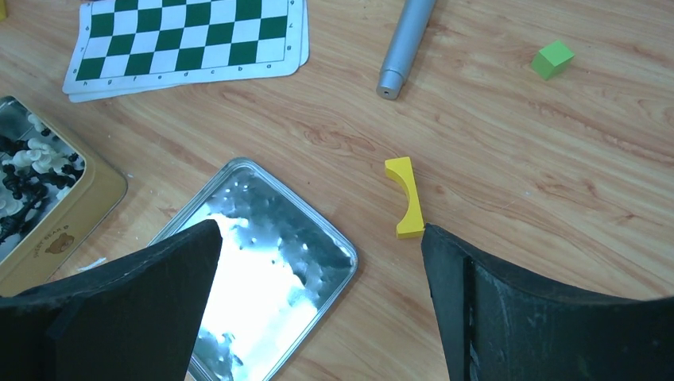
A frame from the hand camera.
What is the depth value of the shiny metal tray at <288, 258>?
Approx. 34.0 cm.

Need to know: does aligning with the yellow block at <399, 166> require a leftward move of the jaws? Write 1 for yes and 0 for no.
0

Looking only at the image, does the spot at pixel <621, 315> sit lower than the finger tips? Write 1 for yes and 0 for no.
1.

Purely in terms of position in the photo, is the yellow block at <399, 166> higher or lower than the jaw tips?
Higher.

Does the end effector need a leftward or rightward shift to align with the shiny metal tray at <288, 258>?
Left.

